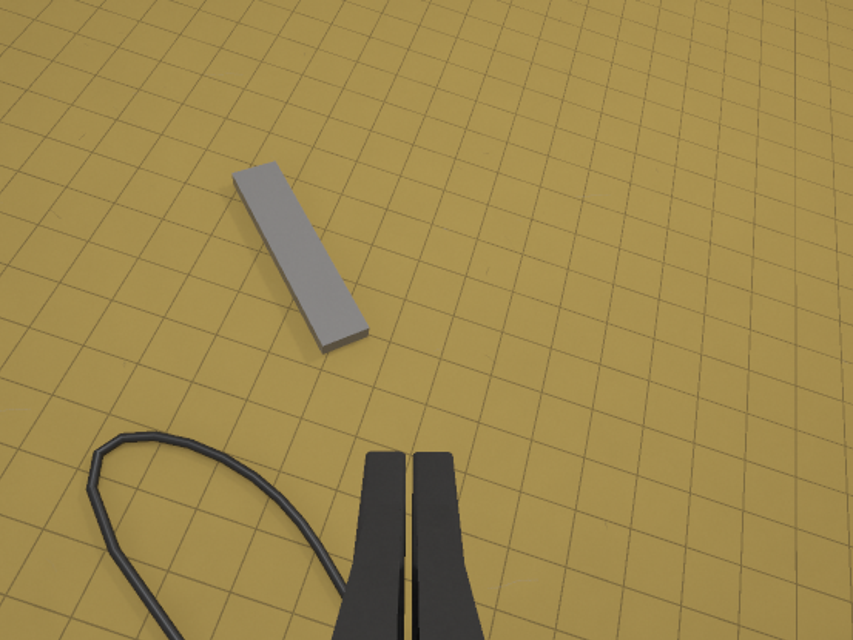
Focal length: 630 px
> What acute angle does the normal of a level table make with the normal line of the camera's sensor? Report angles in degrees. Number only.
32
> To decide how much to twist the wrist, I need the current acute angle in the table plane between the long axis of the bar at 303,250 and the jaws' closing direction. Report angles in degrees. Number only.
61
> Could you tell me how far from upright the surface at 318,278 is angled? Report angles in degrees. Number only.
90
